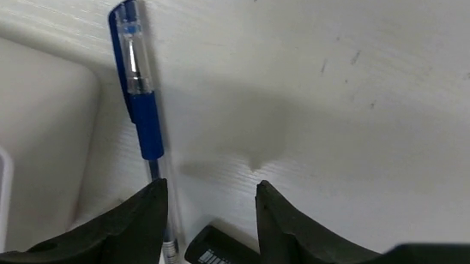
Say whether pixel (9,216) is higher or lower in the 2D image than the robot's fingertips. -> lower
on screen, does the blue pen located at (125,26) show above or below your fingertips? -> above
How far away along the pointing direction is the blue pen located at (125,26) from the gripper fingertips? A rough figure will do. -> 0.03 metres
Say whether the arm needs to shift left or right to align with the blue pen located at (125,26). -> left
